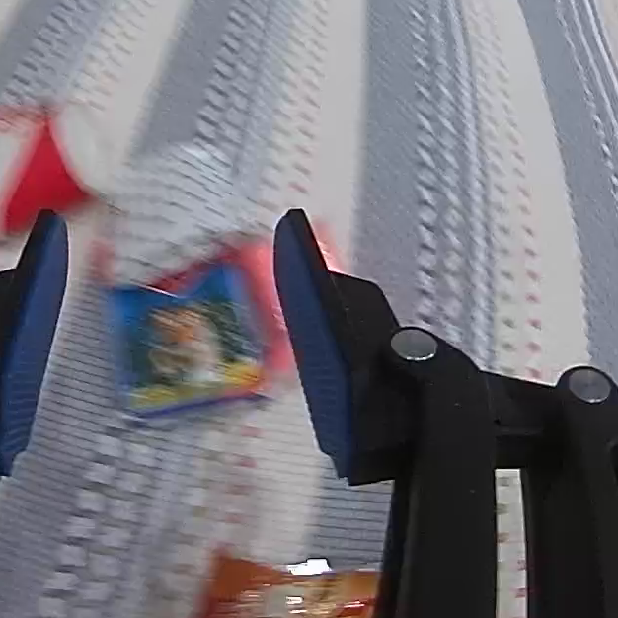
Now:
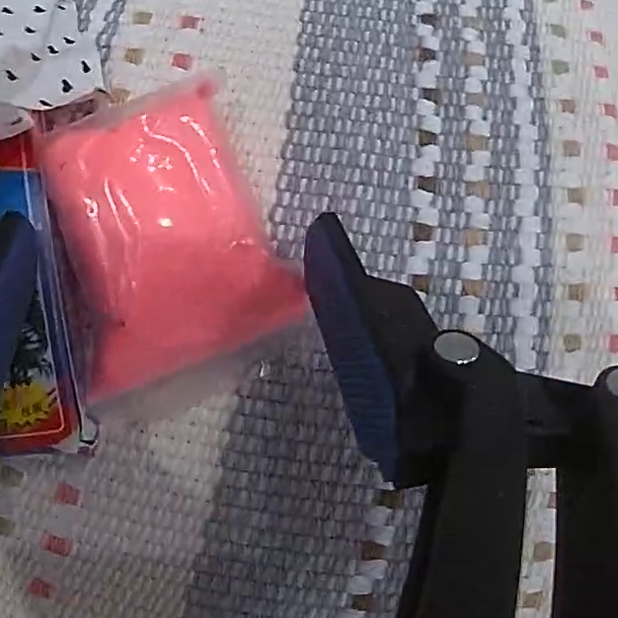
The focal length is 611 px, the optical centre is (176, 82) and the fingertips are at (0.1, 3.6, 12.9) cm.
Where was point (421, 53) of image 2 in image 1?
[422, 247]
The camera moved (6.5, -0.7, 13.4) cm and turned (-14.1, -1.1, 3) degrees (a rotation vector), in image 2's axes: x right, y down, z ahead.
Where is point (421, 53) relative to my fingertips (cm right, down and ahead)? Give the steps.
Same point in image 1: (422, 247)
Lens distortion: too large to triangulate
Depth by eye ≈ 16.4 cm
Right of the camera ≈ 7.0 cm
Down from the camera ≈ -0.8 cm
From the fingertips = (right, down, depth) - fingertips = (7.0, -0.8, 16.4) - (0.1, 3.6, 12.9) = (6.9, -4.4, 3.5) cm
Is that point where the fingertips would close? no
